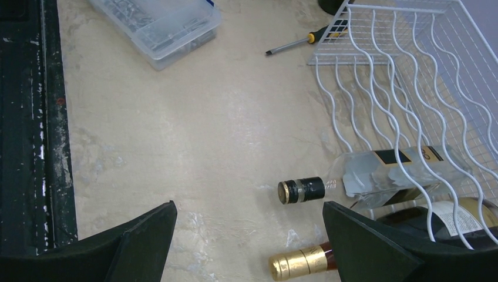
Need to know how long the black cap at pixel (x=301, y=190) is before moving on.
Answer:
Somewhere around 0.058 meters.
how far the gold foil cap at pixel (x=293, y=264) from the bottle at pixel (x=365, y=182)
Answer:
The distance is about 0.136 meters.
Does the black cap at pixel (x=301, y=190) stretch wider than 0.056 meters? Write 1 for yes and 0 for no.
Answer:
0
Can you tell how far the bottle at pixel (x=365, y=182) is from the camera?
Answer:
Its depth is about 0.323 meters.
